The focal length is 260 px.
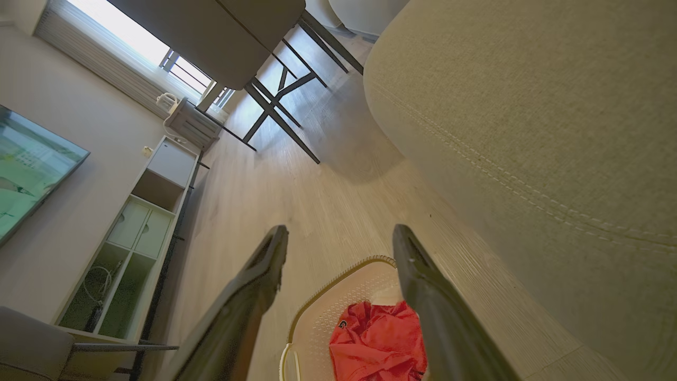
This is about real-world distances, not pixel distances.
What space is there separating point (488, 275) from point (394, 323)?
188 mm

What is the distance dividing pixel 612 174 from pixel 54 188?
2634mm

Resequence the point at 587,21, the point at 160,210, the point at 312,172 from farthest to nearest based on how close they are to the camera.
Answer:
the point at 160,210 > the point at 312,172 > the point at 587,21

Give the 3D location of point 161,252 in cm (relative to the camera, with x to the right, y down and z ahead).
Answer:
(-110.0, 39.7, 160.5)

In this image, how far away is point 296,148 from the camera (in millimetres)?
1384

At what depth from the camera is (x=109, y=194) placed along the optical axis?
2.022 metres

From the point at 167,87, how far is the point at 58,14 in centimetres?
120.0

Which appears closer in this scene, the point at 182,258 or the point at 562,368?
the point at 562,368

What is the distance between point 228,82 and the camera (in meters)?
0.905

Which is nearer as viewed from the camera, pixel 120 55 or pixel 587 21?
pixel 587 21

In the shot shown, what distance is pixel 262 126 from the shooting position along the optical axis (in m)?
2.120

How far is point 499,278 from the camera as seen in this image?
1.448ft

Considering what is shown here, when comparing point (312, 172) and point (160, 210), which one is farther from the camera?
point (160, 210)

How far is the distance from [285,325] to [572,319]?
28.02 inches

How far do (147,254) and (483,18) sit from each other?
6.254 feet

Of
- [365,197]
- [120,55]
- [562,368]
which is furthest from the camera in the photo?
[120,55]

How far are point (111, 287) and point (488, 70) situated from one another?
6.385 feet

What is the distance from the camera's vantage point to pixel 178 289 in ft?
5.219

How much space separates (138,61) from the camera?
9.897ft

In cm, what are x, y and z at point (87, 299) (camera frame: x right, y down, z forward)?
(-141.2, 62.9, 141.3)

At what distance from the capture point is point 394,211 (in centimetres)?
68.0

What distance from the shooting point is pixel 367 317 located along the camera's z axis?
1.665 ft

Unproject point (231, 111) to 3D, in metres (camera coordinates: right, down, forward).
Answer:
(-1.386, -1.017, 3.412)
